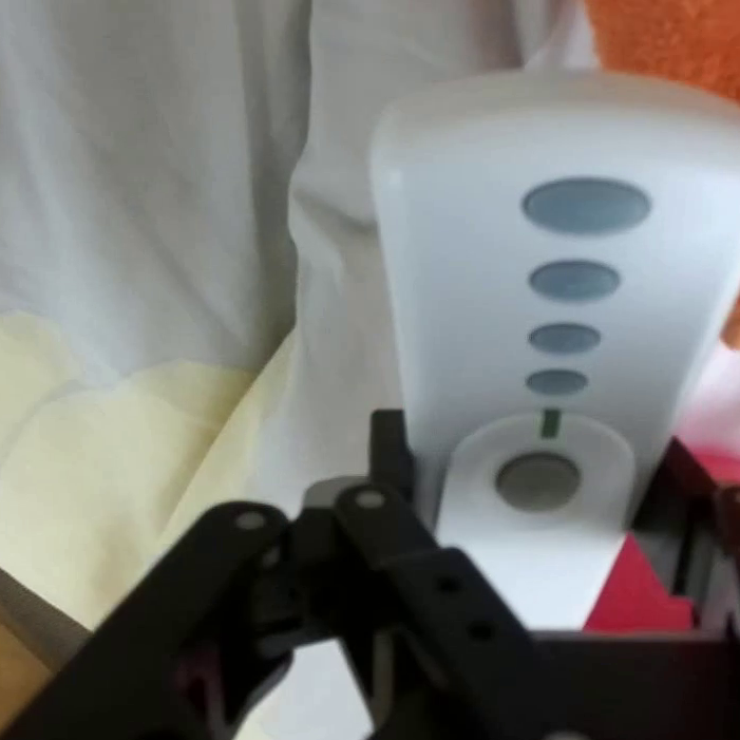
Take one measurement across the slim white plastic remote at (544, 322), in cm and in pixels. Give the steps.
True size ≈ 5.5 cm
Edge pixels: (382, 247), (687, 389)
Size in pixels = √((687 - 382)² + (389 - 247)²) = 336 px
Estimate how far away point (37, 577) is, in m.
0.295
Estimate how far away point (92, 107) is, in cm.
19.9
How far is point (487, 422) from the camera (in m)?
0.131
